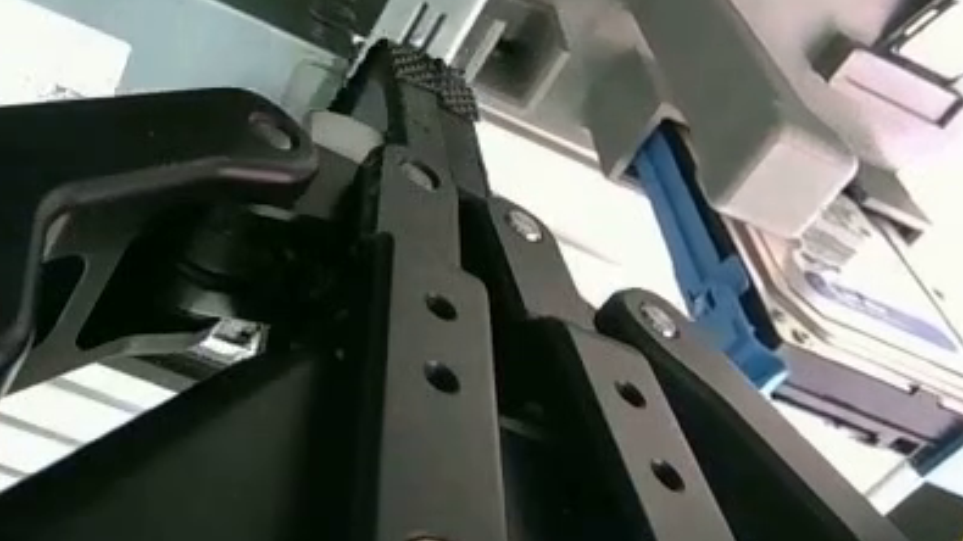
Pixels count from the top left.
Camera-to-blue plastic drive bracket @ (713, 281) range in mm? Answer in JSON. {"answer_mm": 289}
